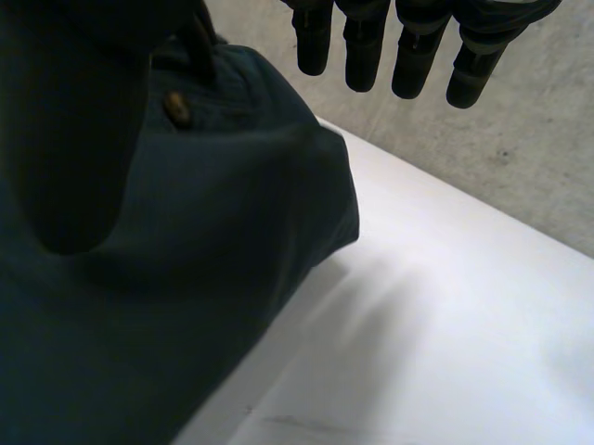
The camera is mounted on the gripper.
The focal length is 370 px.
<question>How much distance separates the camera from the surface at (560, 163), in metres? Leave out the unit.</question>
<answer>0.498</answer>
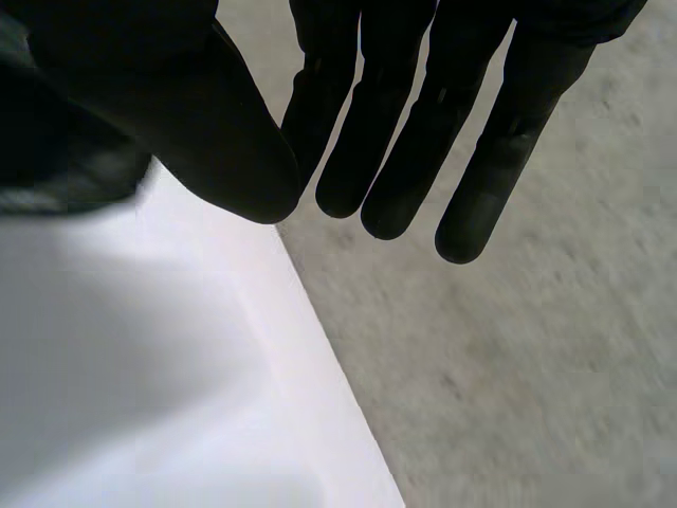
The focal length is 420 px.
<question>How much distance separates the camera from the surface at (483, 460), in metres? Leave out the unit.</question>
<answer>0.450</answer>
